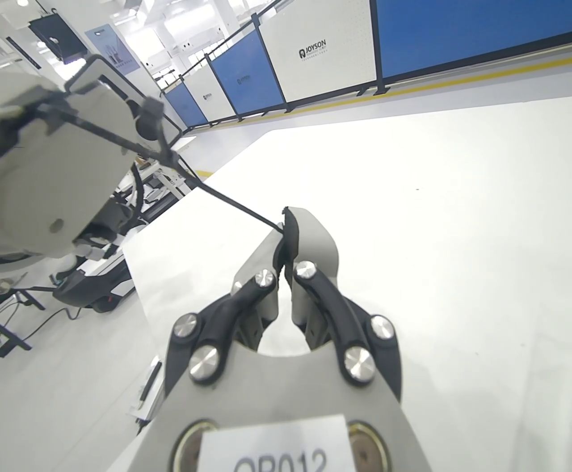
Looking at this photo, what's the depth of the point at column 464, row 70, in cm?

approx. 166.6 centimetres

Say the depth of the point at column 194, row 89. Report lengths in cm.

approx. 385.1 centimetres

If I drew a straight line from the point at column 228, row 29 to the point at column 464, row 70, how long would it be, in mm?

approx. 4615 millimetres

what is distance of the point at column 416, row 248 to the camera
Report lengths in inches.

approx. 8.5 inches

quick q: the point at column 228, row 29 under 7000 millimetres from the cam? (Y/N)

Y

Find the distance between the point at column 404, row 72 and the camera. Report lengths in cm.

approx. 190.2 centimetres

